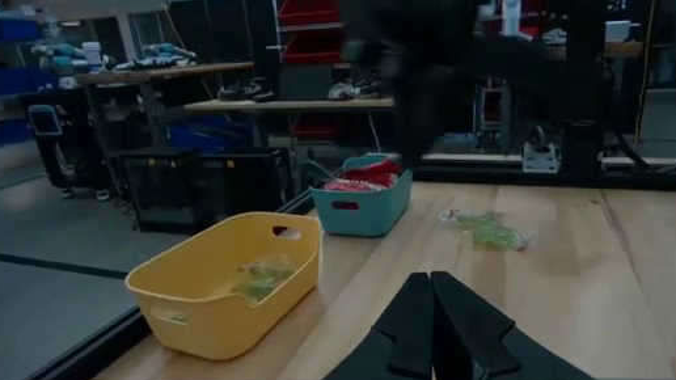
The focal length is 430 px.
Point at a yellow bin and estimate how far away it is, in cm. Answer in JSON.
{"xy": [205, 324], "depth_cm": 29.0}
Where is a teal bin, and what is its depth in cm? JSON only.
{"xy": [359, 214], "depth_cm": 48.3}
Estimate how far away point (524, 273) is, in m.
0.40
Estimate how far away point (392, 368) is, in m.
0.06
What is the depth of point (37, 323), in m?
1.85
